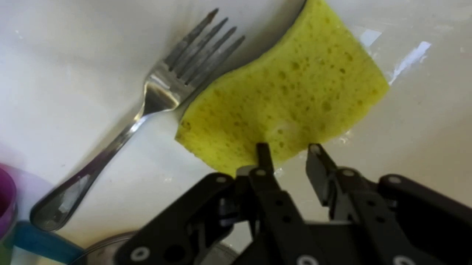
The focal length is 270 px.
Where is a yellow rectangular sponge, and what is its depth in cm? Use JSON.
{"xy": [294, 84], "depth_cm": 15.6}
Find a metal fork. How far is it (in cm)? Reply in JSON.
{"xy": [159, 96], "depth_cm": 17.0}
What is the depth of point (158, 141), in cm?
18.7
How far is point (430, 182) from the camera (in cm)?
21.6
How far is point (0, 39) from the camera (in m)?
0.152
